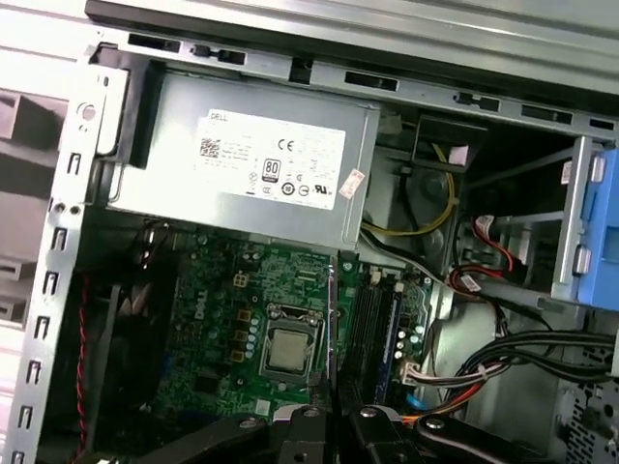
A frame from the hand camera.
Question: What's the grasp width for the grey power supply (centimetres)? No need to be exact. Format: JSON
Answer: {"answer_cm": 8}

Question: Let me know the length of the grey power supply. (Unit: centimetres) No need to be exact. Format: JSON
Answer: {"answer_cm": 11}

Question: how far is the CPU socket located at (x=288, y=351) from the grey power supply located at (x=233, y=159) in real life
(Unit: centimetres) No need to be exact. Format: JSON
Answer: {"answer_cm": 20}

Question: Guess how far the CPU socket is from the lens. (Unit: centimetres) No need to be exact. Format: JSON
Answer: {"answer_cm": 34}

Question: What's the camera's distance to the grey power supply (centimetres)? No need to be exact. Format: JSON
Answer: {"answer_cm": 20}

